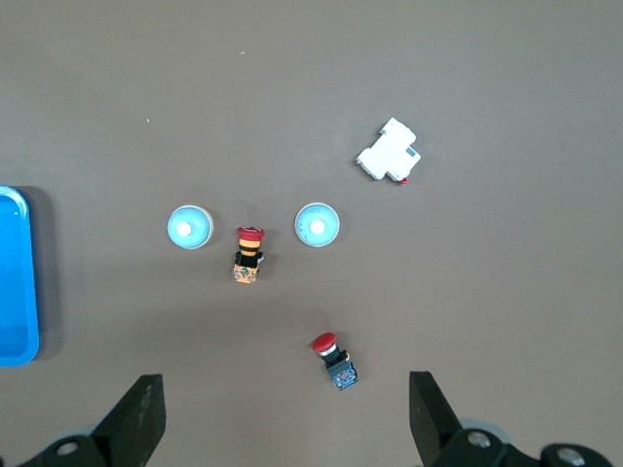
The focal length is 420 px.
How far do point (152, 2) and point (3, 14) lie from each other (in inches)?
8.35

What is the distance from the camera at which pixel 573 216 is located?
0.606 meters

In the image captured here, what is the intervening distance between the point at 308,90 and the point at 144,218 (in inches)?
11.94

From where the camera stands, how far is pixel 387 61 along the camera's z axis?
0.586 metres

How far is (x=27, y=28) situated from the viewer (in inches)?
23.11

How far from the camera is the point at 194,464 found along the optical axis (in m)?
0.653

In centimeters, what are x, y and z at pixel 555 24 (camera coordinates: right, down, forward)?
(34.4, -29.6, 57.7)

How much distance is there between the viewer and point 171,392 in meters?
0.641

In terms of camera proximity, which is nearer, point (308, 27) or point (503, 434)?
point (308, 27)

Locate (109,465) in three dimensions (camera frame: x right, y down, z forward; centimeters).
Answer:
(-5.4, 6.2, 11.2)

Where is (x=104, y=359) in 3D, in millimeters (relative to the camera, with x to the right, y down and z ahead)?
(-317, 193, 637)

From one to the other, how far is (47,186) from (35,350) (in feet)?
0.785

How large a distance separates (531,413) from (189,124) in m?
0.676

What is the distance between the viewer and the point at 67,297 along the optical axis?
62.7 cm

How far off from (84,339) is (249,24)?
0.528 m

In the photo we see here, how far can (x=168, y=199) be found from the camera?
0.611m

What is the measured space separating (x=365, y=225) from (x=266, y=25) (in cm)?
31.8

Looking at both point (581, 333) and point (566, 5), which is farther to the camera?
point (581, 333)

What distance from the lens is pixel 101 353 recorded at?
0.636 metres

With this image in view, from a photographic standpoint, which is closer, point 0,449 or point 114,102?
point 114,102

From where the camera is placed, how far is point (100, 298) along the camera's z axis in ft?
2.056
